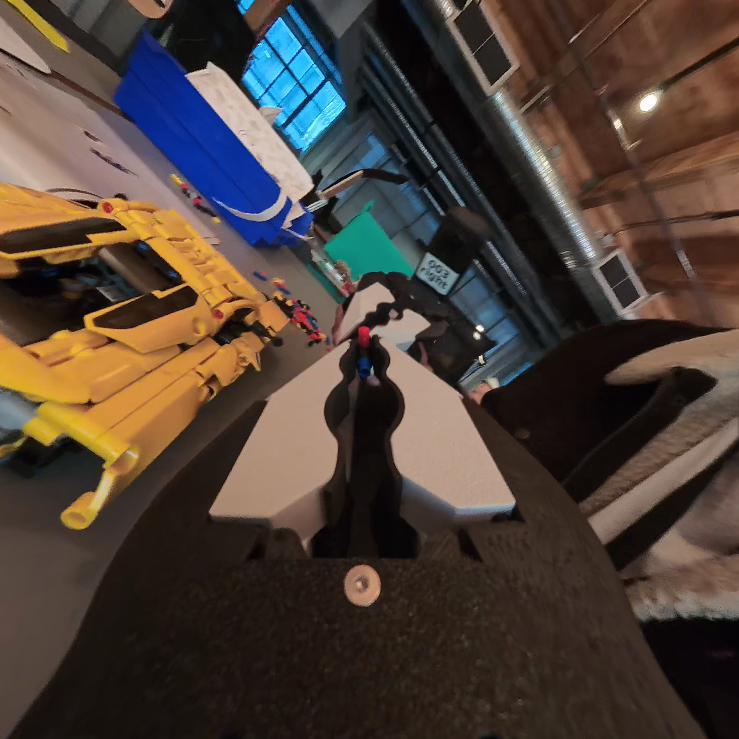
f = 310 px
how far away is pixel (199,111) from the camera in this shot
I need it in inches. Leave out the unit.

17.5

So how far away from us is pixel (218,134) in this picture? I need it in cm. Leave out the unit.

45.4

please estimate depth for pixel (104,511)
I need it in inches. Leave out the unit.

4.7

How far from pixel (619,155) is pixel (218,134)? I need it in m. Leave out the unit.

4.330

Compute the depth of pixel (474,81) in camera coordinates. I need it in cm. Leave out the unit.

287.4

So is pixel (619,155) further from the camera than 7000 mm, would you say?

nope

